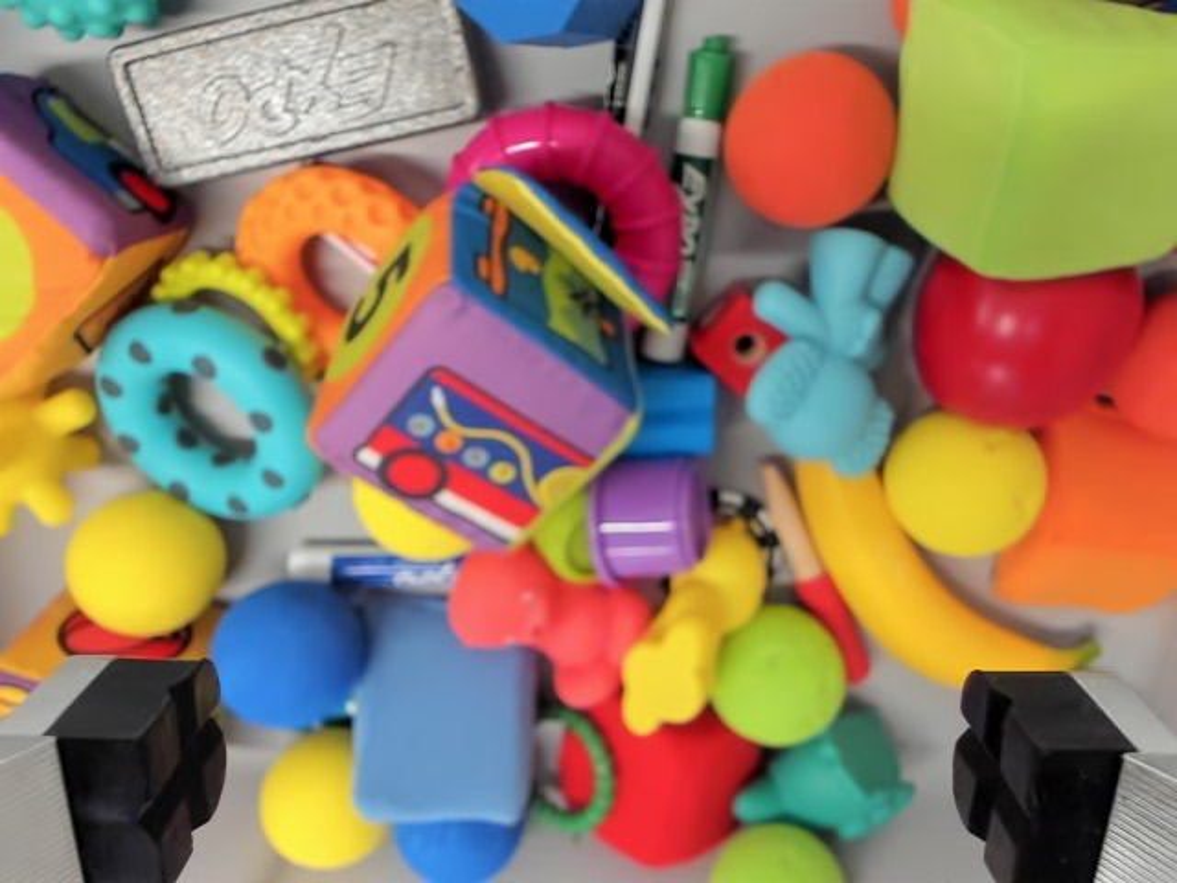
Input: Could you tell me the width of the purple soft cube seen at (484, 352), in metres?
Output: I'd say 0.102 m.
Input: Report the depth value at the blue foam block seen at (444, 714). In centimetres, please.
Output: I'd estimate 40.8 cm.
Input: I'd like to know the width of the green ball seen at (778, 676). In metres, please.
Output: That'd be about 0.059 m.
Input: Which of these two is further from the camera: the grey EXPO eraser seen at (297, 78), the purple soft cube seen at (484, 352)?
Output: The grey EXPO eraser is the more distant one.
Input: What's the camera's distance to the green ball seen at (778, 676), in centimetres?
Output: Looks like 39.4 cm.
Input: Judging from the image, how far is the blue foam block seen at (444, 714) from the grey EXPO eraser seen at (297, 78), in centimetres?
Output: Looks like 26.4 cm.
